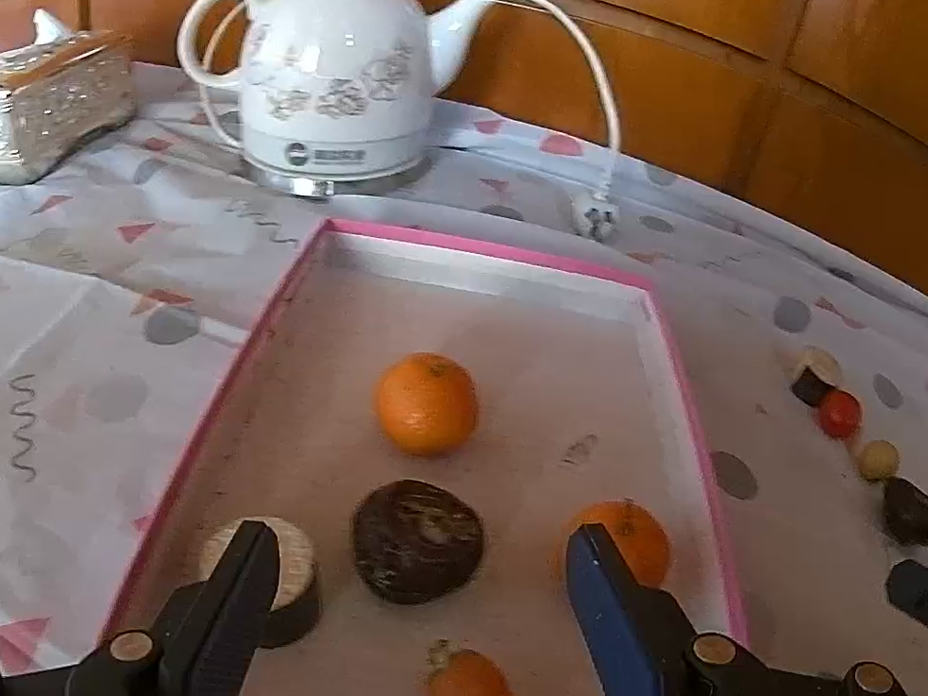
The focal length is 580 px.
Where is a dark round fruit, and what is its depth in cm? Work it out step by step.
Pixel: (418, 539)
Edges: (352, 550), (483, 532)
Span in the image = √((483 − 352)² + (550 − 532)²) = 132 px
Physical span ≈ 4.3 cm
Depth = focal length × physical span / span in the image = 580 × 4.3 / 132 = 18.9 cm
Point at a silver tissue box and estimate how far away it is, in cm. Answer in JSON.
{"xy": [37, 106], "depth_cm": 37.0}
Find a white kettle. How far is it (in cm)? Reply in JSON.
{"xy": [335, 70], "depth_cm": 34.2}
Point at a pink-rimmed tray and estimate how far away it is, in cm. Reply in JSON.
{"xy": [675, 386], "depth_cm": 24.3}
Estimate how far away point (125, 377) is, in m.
0.247
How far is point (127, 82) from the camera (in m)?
0.471
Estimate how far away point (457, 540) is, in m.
0.178
